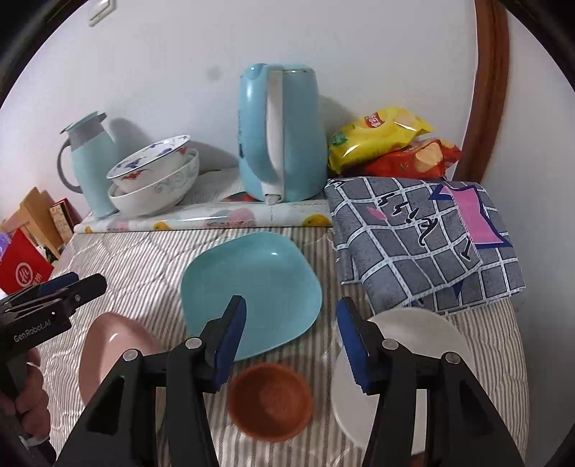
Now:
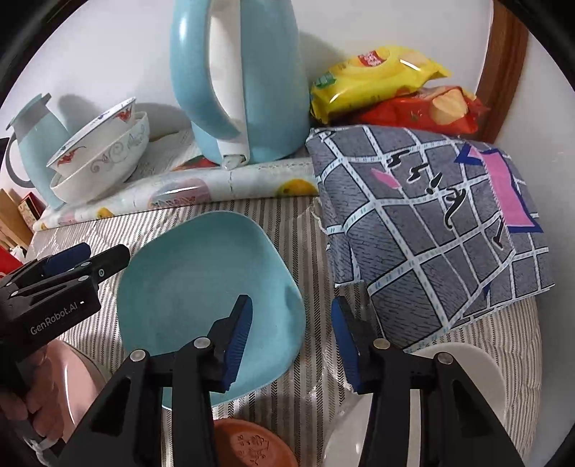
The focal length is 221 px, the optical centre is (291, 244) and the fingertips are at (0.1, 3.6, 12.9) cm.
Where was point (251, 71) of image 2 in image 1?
[289, 134]
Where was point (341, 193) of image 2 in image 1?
[346, 222]
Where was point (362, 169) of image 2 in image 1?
[360, 207]
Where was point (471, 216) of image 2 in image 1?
[442, 237]
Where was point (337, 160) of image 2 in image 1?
[344, 201]
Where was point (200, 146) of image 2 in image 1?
[245, 185]
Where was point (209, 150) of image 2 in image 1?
[252, 189]
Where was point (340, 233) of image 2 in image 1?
[345, 248]
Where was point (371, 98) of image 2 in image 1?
[372, 153]
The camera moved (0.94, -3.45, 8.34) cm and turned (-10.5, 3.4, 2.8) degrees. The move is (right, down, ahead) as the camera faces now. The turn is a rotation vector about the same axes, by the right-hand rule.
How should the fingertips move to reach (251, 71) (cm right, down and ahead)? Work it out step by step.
Same point in image 1: (289, 134)
Lens distortion: too large to triangulate
Depth by eye ≈ 14.7 cm
Right of the camera ≈ -3.5 cm
Down from the camera ≈ -15.2 cm
From the fingertips = (right, down, depth) - fingertips = (-3.5, -15.2, 14.7) - (0.1, 3.6, 12.9) = (-3.6, -18.8, 1.8) cm
Would closing now pinch that exact spot? no
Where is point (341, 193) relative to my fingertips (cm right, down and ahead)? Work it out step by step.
Same point in image 1: (346, 222)
Lens distortion: small
With the camera's turn undone = (346, 222) rotated by (10.5, -3.4, -2.8) degrees = (332, 178)
Disparity in y = 178 - 193 = -15 px
Pixels from centre = 178 - 244 = -66 px
Depth = (focal length × move down - pixels from centre × move ahead) / disparity = (221 × (-3.45) - (-66) × 8.34) / (-15) = (-762.45 - (-550.44)) / (-15) = -212.01 / (-15) = 14.1 cm
Right of the camera ≈ 3.3 cm
Down from the camera ≈ -3.4 cm
From the fingertips = (right, down, depth) - fingertips = (3.3, -3.4, 14.1) - (0.1, 3.6, 12.9) = (3.2, -7.0, 1.2) cm
Would closing now pinch that exact spot? no
